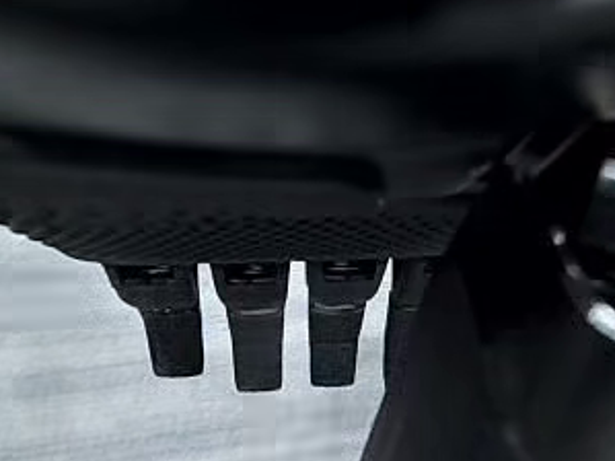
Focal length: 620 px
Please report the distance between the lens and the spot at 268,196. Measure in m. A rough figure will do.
0.07 metres

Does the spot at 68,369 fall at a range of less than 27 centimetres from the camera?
no

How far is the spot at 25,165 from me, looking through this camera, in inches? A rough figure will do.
3 inches

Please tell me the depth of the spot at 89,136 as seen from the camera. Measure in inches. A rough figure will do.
3 inches

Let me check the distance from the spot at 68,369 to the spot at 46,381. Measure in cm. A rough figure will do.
2 centimetres

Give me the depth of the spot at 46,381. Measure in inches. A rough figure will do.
22 inches

